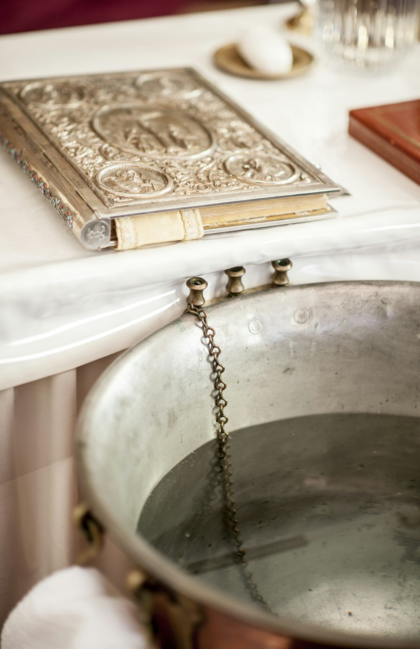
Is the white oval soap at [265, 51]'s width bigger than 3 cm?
yes

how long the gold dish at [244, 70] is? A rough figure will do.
Looks like 11 cm.

